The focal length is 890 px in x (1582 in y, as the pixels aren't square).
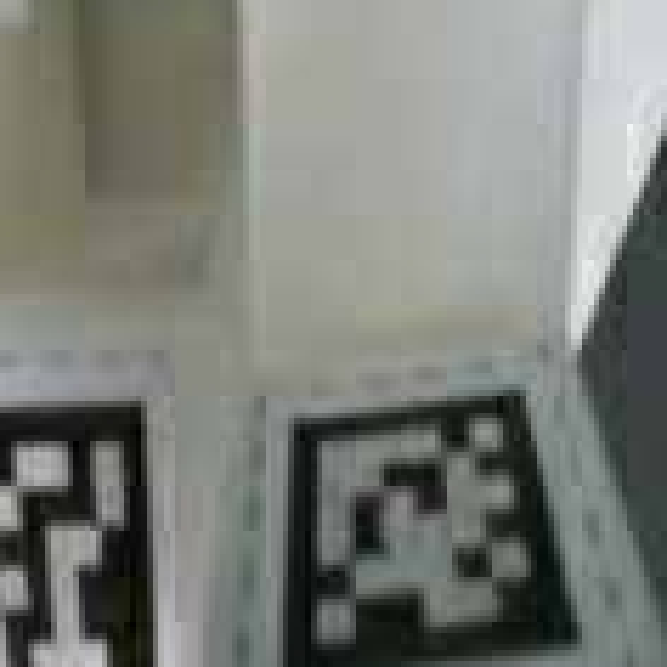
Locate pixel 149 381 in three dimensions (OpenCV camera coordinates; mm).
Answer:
(-16, 2, 81)

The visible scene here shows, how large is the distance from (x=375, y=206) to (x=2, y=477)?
1.44 inches

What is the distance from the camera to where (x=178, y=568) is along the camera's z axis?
0.084 m

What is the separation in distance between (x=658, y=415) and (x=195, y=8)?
0.113 metres

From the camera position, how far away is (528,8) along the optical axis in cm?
7.3

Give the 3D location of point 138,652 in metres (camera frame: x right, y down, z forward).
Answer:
(-0.018, 0.017, 0.086)

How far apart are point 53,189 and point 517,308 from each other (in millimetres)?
102

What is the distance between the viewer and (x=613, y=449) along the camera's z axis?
20.1cm

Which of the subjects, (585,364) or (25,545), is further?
(585,364)

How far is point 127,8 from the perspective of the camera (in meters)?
0.166

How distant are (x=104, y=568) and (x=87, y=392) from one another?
10 millimetres

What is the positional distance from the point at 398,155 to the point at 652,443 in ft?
0.476

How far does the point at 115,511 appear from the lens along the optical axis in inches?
3.27

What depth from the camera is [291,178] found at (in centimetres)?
7.4

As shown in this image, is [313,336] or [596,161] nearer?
[313,336]

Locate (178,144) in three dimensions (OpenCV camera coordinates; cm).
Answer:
(-2.9, -2.0, 17.0)

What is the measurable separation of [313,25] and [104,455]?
0.030 metres

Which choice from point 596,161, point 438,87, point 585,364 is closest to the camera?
point 438,87

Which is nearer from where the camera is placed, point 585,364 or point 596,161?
point 596,161

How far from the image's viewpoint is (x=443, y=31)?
72 millimetres

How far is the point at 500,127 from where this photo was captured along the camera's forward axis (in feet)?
0.243

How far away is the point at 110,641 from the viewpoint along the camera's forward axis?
0.086 m

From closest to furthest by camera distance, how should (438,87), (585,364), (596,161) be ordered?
(438,87)
(596,161)
(585,364)
